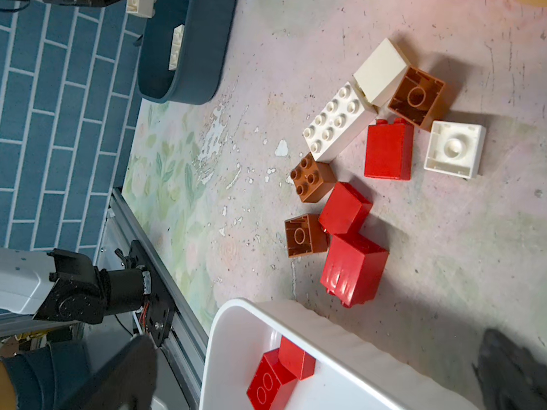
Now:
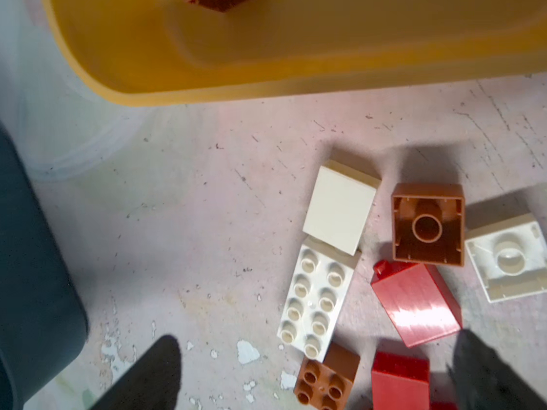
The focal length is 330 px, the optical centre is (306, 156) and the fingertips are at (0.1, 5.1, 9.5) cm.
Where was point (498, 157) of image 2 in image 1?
[492, 86]
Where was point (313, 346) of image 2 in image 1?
[316, 147]
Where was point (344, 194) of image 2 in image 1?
[387, 58]
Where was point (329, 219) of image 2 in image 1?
[370, 71]
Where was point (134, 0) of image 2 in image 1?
out of view
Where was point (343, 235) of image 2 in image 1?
[372, 87]
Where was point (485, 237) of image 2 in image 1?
[449, 128]
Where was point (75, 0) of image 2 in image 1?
out of view
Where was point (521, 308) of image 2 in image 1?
[444, 196]
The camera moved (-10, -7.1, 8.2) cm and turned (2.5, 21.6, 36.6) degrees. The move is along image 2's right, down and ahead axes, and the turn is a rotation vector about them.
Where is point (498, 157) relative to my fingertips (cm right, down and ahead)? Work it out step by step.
Same point in image 1: (492, 86)
Lens distortion: small
Corrected for the turn = (492, 86) rotated by (-2.5, -21.6, -36.6) degrees = (294, 56)
Disparity in x = 294 − 498 = -204 px
Pixels from centre = 294 − 306 = -12 px
Depth = (focal length × move right − pixels from centre × move ahead) ÷ disparity = (330 × (-10) − (-12) × 8.2) ÷ (-204) = (-3300 − (-98.4)) ÷ (-204) = -3201.6 ÷ (-204) = 15.7 cm
Right of the camera = (x − centre x) × depth ÷ focal length = (498 − 306) × 15.7 ÷ 330 = 9.1 cm
Down from the camera = (y − centre y) × depth ÷ focal length = (157 − 156) × 15.7 ÷ 330 = 0.0 cm
From the fingertips = (right, down, depth) − fingertips = (9.1, 0.0, 15.7) − (0.1, 5.1, 9.5) = (9.0, -5.1, 6.2) cm
Would closing now pinch that exact spot? no
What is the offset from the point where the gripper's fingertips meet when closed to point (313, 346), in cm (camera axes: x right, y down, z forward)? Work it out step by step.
Same point in image 1: (316, 147)
Lens distortion: small, but non-square pixels can throw off triangulation
Estimated depth ≈ 19.4 cm
Right of the camera ≈ 0.4 cm
Down from the camera ≈ 10.4 cm
From the fingertips = (right, down, depth) − fingertips = (0.4, 10.4, 19.4) − (0.1, 5.1, 9.5) = (0.3, 5.3, 9.9) cm
Would closing now pinch that exact spot? no
